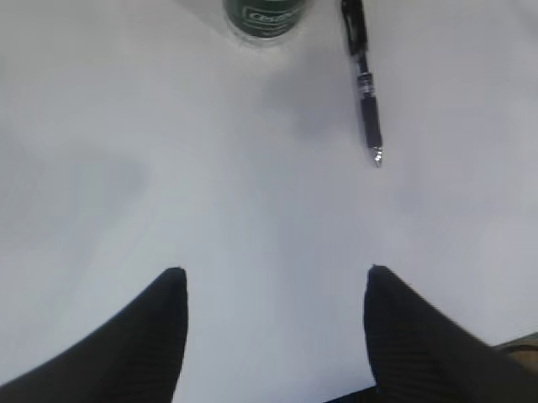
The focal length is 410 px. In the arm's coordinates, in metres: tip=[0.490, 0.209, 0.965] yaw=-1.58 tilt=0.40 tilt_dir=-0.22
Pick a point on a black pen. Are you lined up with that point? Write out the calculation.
Black pen: pixel (357, 48)
Spot straight below the gripper: (250, 236)
Gap right in the picture ≈ 0.081 m
Gap up in the picture ≈ 0.144 m
Picture right, in the arm's axes = (cos(yaw), sin(yaw)) = (cos(-1.58), sin(-1.58)) = (-0.009, -1.000)
Picture up, in the arm's axes = (-sin(yaw), cos(yaw)) = (1.000, -0.009)
Move = gap right × picture right + gap up × picture up = 0.081 × (-0.009, -1.000) + 0.144 × (1.000, -0.009) = (0.143, -0.082) m
New position = tip + move = (0.490, 0.209) + (0.143, -0.082) = (0.633, 0.127) m
Distance to move = √(0.143² + (-0.082)²) = 0.165 m
Lined up (within 0.02 m)? 0.165 ≥ 0.02, so no
